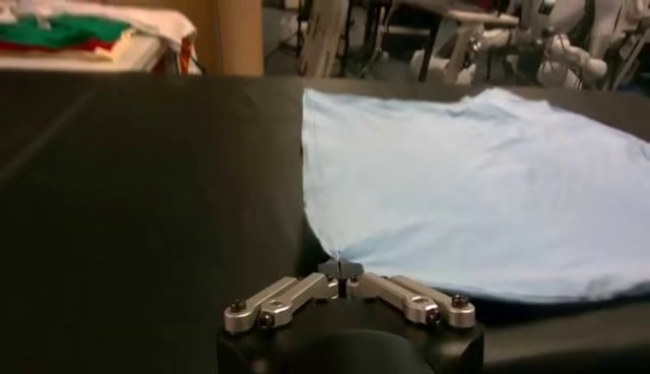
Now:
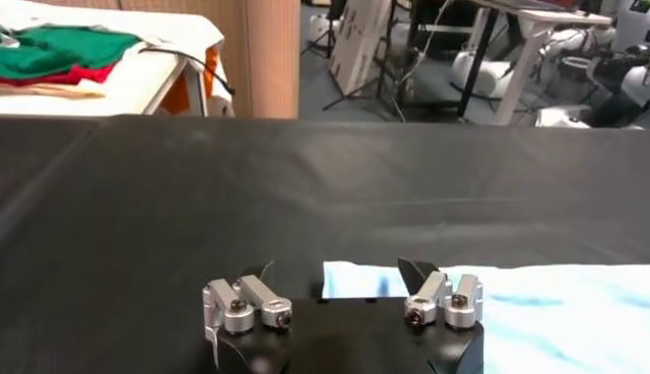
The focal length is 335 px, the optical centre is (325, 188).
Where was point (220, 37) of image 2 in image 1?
[193, 28]
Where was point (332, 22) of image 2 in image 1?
[300, 24]
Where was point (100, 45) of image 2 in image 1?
[105, 26]
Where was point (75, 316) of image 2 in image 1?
[118, 145]
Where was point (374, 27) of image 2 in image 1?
[335, 27]
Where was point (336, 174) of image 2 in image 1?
[263, 99]
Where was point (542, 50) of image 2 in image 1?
[475, 46]
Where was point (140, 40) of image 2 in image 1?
[132, 26]
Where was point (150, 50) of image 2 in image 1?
[139, 34]
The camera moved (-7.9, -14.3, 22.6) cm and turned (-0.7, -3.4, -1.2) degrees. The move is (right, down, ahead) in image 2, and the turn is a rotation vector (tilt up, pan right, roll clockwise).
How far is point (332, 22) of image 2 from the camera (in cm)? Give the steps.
Same point in image 1: (300, 24)
Lens distortion: small
Without the rotation = (300, 24) rotated by (0.7, 3.4, 1.2) degrees = (323, 19)
Shift in x = 323 − 332 = -9 px, too small to triangulate
Depth by eye ≈ 312.9 cm
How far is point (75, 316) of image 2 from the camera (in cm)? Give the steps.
Same point in image 1: (118, 145)
Lens distortion: small
Without the rotation = (118, 145) rotated by (0.7, 3.4, 1.2) degrees = (145, 138)
Shift in y = 138 − 316 = -178 px
Pixels from centre = 138 − 188 = -50 px
Depth = (focal length × move down − pixels from centre × move ahead) ÷ shift = (335 × (-14.3) − (-50) × 22.6) ÷ (-178) = (-4790.5 − (-1130)) ÷ (-178) = -3660.5 ÷ (-178) = 20.6 cm
